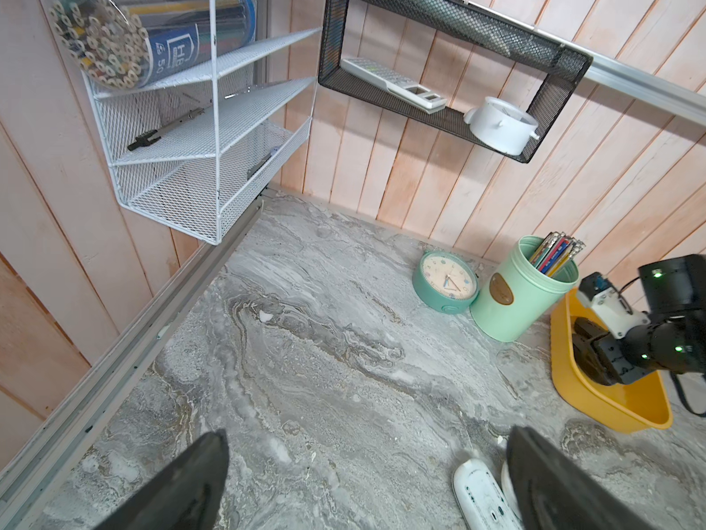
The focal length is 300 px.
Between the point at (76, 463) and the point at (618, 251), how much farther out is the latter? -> Around 309 millimeters
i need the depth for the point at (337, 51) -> Around 465 millimeters
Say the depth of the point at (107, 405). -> Around 358 millimeters
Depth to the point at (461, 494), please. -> Around 335 millimeters
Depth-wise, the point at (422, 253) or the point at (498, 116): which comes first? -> The point at (498, 116)
